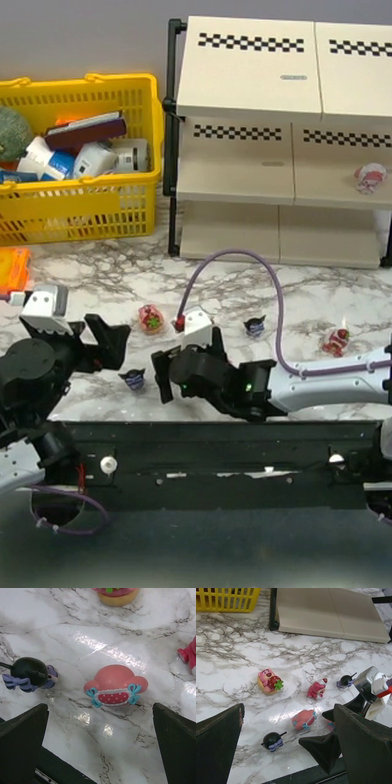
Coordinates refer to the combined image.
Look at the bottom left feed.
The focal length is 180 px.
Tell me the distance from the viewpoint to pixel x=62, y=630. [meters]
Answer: About 0.226 m.
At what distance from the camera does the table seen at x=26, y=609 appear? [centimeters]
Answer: That's 24.0 cm.
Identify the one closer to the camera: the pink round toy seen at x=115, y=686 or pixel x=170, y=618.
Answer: Pretty sure it's the pink round toy seen at x=115, y=686.
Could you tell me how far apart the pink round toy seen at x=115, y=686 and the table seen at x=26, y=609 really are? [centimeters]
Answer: Looks like 17.1 cm.
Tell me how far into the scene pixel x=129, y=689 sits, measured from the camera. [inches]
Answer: Close to 5.9 in.
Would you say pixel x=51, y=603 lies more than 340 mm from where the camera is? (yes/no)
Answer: no
